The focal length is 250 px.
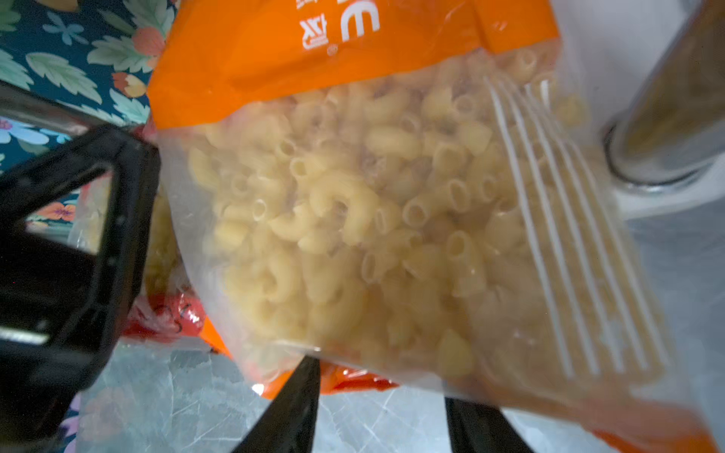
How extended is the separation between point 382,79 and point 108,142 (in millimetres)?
108

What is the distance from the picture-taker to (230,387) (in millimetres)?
290

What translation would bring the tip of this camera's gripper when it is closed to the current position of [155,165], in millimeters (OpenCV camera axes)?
(-88, -71, 6)

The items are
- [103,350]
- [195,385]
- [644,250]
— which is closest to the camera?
[103,350]

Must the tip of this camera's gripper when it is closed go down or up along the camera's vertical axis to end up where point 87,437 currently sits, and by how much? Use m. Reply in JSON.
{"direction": "down", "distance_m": 0.329}

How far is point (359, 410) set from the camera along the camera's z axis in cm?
20.5

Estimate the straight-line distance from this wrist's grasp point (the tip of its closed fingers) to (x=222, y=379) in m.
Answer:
0.300

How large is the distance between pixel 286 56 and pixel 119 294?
111 millimetres

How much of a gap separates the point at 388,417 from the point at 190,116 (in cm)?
22.5

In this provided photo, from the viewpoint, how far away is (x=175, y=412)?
1.114 feet

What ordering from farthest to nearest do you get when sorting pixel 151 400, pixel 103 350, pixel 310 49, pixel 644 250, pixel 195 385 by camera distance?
pixel 151 400
pixel 195 385
pixel 644 250
pixel 310 49
pixel 103 350

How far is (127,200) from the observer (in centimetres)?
9.4

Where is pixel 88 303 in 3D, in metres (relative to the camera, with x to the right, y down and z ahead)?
(-0.104, 0.028, 0.093)

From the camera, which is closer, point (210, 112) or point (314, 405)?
point (314, 405)

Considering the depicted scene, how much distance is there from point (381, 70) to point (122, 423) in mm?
634

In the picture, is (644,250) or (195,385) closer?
(644,250)

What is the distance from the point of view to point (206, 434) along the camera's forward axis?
0.980ft

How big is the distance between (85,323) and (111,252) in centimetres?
2.4

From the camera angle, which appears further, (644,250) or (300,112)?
(644,250)

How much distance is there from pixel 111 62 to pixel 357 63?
389 mm

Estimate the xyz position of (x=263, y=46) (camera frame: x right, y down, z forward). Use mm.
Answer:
(-51, -75, 117)

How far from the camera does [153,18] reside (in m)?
0.279

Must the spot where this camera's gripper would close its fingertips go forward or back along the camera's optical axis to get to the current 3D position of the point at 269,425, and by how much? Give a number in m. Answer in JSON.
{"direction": "back", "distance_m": 0.028}

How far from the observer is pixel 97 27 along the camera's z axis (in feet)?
0.906

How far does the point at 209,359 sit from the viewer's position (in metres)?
0.319

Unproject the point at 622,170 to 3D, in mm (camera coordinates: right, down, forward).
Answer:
(90, -17, 92)

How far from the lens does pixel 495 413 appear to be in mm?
65
